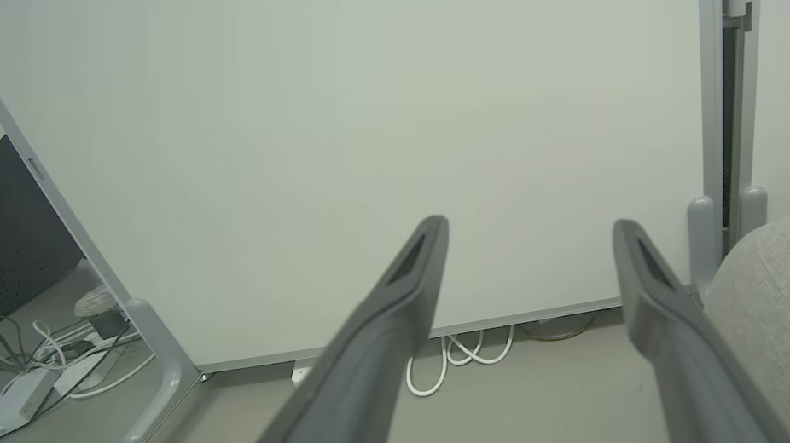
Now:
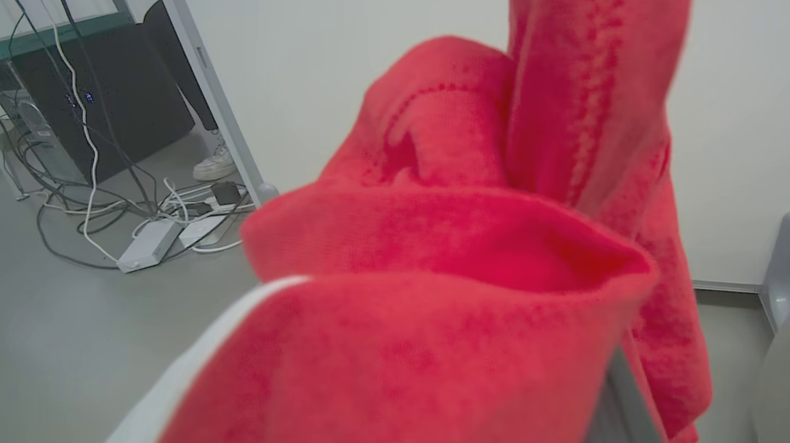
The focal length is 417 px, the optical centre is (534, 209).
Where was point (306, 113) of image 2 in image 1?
[162, 208]
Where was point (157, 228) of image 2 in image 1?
[27, 381]
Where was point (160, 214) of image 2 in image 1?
[33, 364]
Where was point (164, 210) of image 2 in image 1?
[38, 359]
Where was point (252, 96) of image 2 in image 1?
[99, 202]
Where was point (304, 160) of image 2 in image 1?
[171, 262]
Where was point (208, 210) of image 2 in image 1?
[89, 348]
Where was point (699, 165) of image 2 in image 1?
[590, 175]
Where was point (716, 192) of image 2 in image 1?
[615, 199]
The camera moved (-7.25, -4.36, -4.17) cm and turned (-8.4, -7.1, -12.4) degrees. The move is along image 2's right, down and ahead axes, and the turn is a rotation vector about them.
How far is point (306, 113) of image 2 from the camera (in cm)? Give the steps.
Same point in image 1: (162, 208)
Lens distortion: too large to triangulate
Depth by eye: about 69.5 cm
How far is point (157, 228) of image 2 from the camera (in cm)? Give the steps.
Same point in image 1: (27, 381)
Lens distortion: too large to triangulate
Depth by eye: about 106.9 cm
